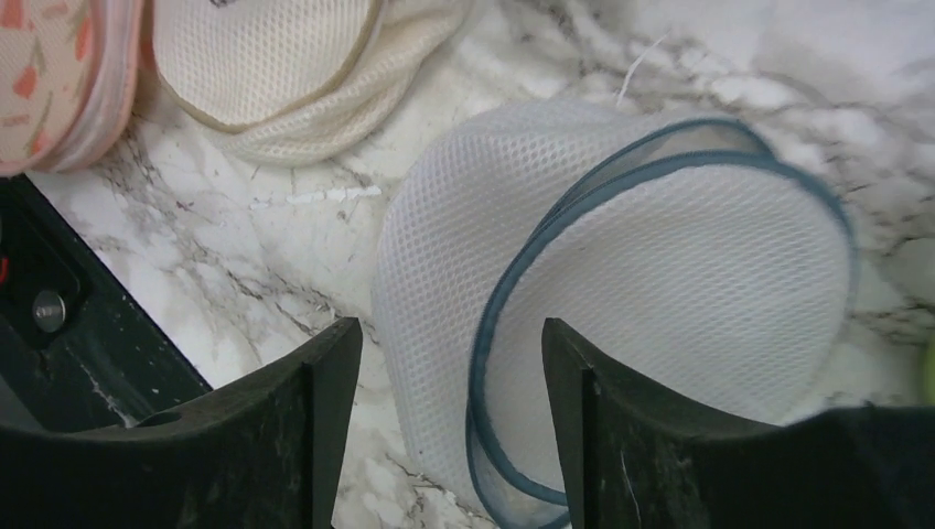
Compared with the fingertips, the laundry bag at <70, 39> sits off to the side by 24 cm left.
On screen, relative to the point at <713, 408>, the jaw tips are higher.
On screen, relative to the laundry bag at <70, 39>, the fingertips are lower.
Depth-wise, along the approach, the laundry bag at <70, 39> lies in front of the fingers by 22 cm.
